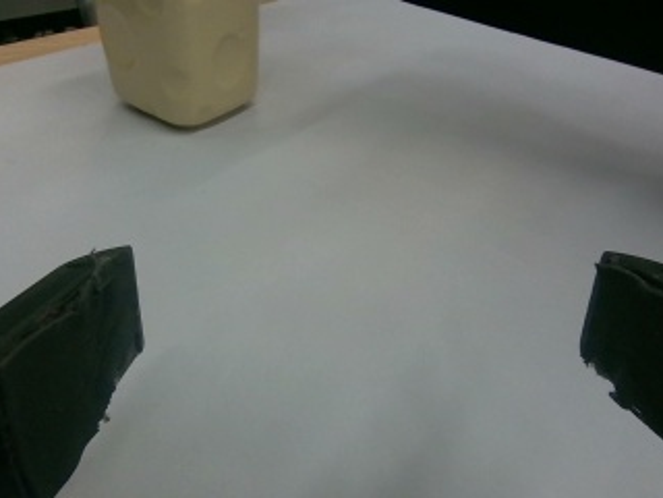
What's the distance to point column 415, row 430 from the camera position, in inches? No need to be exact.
7 in
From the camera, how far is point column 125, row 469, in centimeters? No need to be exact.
14 cm
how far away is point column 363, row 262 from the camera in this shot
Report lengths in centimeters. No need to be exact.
23 cm
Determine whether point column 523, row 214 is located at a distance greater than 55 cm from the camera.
No
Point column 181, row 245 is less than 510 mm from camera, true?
Yes
